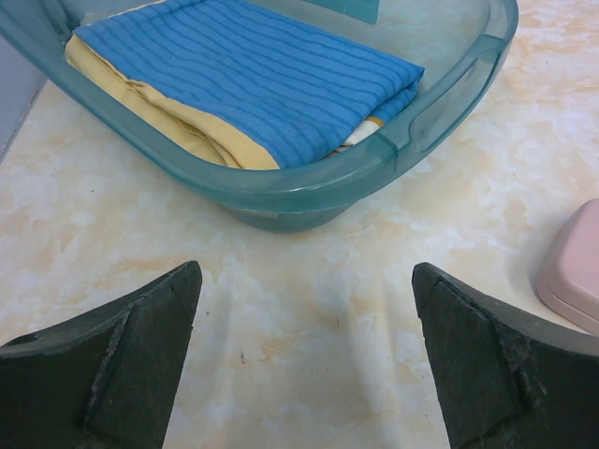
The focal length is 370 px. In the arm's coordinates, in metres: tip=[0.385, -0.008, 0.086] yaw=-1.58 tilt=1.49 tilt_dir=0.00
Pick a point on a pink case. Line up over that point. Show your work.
Pink case: at (568, 275)
Where the gripper would land: (317, 329)
Error right in the image: about 0.128 m
Error up in the image: about 0.015 m
Image right, in the arm's axes = (cos(yaw), sin(yaw)) = (cos(-1.58), sin(-1.58)) = (-0.009, -1.000)
Image up, in the arm's axes = (-sin(yaw), cos(yaw)) = (1.000, -0.009)
Move = error right * image right + error up * image up = 0.128 * (-0.009, -1.000) + 0.015 * (1.000, -0.009) = (0.014, -0.128) m
New position = tip + move = (0.385, -0.008) + (0.014, -0.128) = (0.399, -0.136) m
Distance to move = sqrt(0.014^2 + (-0.128)^2) = 0.129 m
Lined up to begin with (within 0.02 m)? 0.129 >= 0.02, so no
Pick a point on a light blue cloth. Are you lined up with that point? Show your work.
Light blue cloth: at (294, 84)
Where the gripper would land: (317, 329)
Error right in the image: about -0.013 m
Error up in the image: about 0.175 m
Image right, in the arm's axes = (cos(yaw), sin(yaw)) = (cos(-1.58), sin(-1.58)) = (-0.009, -1.000)
Image up, in the arm's axes = (-sin(yaw), cos(yaw)) = (1.000, -0.009)
Move = error right * image right + error up * image up = -0.013 * (-0.009, -1.000) + 0.175 * (1.000, -0.009) = (0.175, 0.011) m
New position = tip + move = (0.385, -0.008) + (0.175, 0.011) = (0.560, 0.003) m
Distance to move = sqrt(0.175^2 + 0.011^2) = 0.175 m
Lined up (within 0.02 m)? 0.175 >= 0.02, so no
